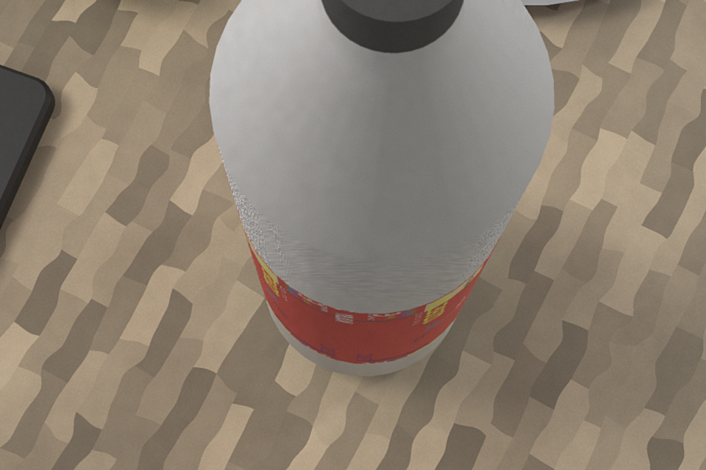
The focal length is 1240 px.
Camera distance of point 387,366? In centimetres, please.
About 50.8 cm.
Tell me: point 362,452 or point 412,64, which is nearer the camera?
Point 412,64.
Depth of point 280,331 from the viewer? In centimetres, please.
About 53.0 cm.
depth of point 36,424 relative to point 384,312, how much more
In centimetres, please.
About 14.6 cm.
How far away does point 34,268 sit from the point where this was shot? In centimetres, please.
About 54.1 cm.
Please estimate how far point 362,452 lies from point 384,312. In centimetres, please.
About 16.0 cm.
